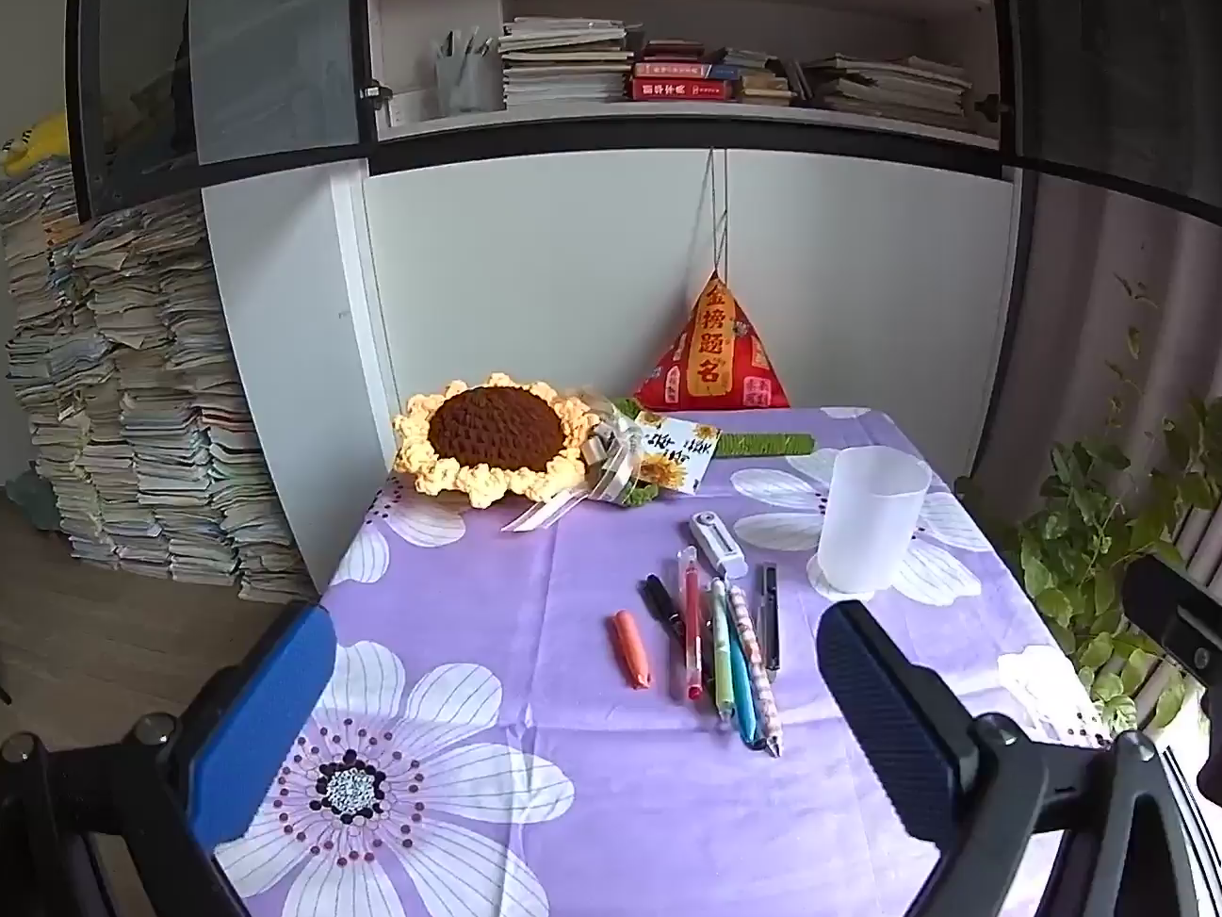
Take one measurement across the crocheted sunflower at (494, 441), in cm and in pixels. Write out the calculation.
Actual size ≈ 19.2 cm
Edges: (393, 421), (583, 460)
Size in pixels = √((583 - 393)² + (460 - 421)²) = 194 px
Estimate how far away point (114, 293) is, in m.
0.81
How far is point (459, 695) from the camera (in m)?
0.34
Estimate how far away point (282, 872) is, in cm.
22.0
